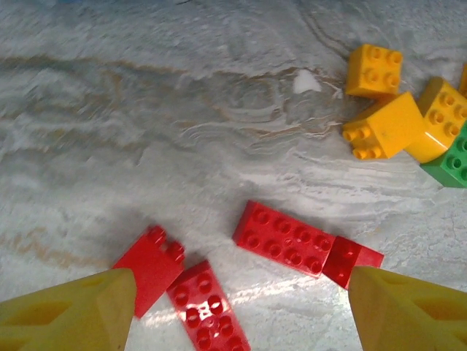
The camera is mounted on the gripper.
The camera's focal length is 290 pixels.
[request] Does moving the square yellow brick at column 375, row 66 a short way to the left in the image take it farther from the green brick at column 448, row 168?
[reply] yes
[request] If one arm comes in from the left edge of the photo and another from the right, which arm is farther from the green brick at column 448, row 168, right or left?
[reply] left
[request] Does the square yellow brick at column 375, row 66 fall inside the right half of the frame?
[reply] yes
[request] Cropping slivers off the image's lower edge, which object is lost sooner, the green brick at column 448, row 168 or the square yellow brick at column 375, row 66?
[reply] the green brick
